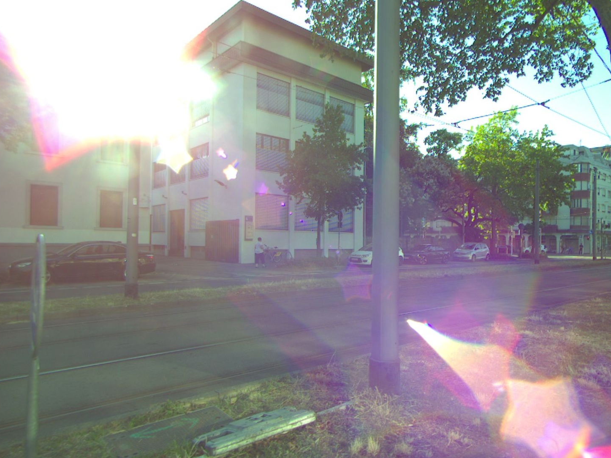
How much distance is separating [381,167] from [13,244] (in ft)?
66.6

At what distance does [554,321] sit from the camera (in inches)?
259

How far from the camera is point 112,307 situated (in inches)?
347

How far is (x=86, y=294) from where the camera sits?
1031 centimetres

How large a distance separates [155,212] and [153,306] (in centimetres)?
2954

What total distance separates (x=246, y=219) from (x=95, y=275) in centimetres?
1089

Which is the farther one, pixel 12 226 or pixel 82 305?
pixel 12 226

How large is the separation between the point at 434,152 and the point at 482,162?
15.5ft

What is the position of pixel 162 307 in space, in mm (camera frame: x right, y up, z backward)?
(-3118, -1651, -9208)

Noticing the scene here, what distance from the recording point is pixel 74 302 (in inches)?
350

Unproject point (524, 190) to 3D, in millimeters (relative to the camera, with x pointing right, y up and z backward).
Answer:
(22306, 3765, -41599)

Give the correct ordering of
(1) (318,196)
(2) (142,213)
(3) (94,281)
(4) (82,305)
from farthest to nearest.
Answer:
(1) (318,196) > (2) (142,213) > (3) (94,281) > (4) (82,305)

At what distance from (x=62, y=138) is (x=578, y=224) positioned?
72.5 metres

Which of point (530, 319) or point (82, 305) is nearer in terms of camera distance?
point (530, 319)

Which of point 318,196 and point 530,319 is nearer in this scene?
point 530,319

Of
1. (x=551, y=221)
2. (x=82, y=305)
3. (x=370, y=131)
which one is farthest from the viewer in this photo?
(x=551, y=221)

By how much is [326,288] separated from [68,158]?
15.0 metres

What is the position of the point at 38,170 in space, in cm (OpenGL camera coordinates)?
(-1205, 253, -1934)

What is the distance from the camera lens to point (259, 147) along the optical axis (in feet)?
89.3

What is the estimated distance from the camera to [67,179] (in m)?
20.1

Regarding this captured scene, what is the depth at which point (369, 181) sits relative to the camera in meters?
3.74

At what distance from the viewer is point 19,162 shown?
18905mm

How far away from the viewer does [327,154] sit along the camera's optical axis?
24.0 metres
